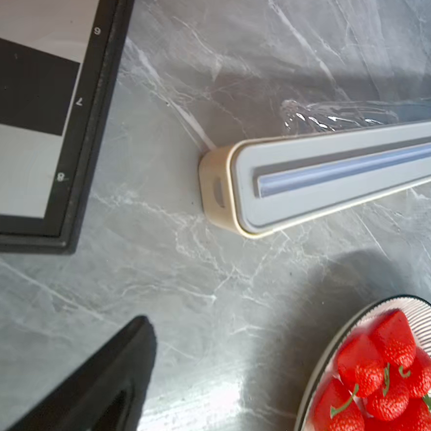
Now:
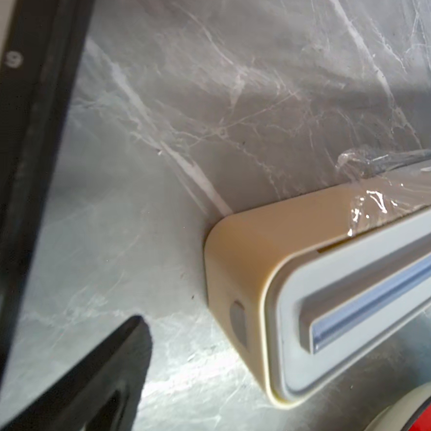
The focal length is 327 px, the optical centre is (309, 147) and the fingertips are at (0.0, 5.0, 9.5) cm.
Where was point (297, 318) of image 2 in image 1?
[250, 176]
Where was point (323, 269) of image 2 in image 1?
[267, 151]
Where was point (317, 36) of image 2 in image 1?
[270, 37]
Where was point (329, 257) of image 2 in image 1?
[270, 144]
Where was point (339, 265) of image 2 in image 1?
[278, 151]
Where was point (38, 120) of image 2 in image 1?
[108, 59]
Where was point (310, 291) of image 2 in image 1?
[260, 164]
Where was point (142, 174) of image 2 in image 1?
[157, 117]
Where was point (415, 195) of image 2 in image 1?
[341, 129]
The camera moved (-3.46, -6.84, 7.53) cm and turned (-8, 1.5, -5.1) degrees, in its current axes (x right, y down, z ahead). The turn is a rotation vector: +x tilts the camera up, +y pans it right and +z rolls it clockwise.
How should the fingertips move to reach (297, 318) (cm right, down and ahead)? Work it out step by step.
Match in image 1: (250, 176)
Lens distortion: small
Corrected for the turn = (250, 176) rotated by (8, -1.5, 5.1) degrees = (241, 125)
Parallax in y = 125 - 318 = -193 px
Pixels from centre = 125 - 147 = -22 px
Depth = (focal length × move down - pixels from centre × move ahead) / parallax = (327 × (-6.84) - (-22) × 7.53) / (-193) = (-2236.68 - (-165.66)) / (-193) = -2071.02 / (-193) = 10.7 cm
Right of the camera ≈ -0.4 cm
Down from the camera ≈ 5.2 cm
From the fingertips = (right, down, depth) - fingertips = (-0.4, 5.2, 10.7) - (0.0, 5.0, 9.5) = (-0.4, 0.2, 1.2) cm
Would the fingertips close on that exact spot? maybe
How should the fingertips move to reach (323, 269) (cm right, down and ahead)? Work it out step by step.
Match in image 1: (267, 151)
Lens distortion: small
Corrected for the turn = (267, 151) rotated by (8, -1.5, 5.1) degrees = (260, 101)
Parallax in y = 101 - 269 = -168 px
Pixels from centre = 101 - 147 = -46 px
Depth = (focal length × move down - pixels from centre × move ahead) / parallax = (327 × (-6.84) - (-46) × 7.53) / (-168) = (-2236.68 - (-346.38)) / (-168) = -1890.3 / (-168) = 11.3 cm
Right of the camera ≈ 0.5 cm
Down from the camera ≈ 3.9 cm
From the fingertips = (right, down, depth) - fingertips = (0.5, 3.9, 11.3) - (0.0, 5.0, 9.5) = (0.5, -1.1, 1.8) cm
Would the fingertips close on that exact spot? no
